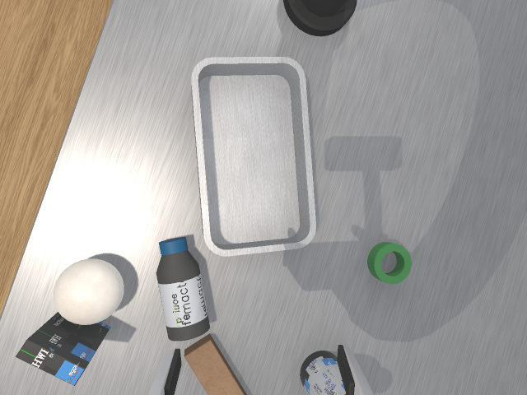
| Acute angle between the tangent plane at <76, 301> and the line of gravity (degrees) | 83 |
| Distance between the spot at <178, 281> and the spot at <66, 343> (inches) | 4.5 |
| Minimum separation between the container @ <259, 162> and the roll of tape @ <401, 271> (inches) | 3.8 |
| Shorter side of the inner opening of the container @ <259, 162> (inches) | 4.4 |
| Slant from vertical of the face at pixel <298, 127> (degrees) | 0 |
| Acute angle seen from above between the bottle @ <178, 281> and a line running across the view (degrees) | 80 |
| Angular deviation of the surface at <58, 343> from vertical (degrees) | 0 |
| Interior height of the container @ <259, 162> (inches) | 1.6 |
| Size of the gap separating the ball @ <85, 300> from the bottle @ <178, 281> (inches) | 1.4 |
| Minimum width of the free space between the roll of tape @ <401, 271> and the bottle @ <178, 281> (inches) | 8.3 |
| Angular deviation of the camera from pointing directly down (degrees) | 11 |
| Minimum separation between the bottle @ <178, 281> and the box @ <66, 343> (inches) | 2.4 |
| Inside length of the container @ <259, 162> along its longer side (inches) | 7.8 |
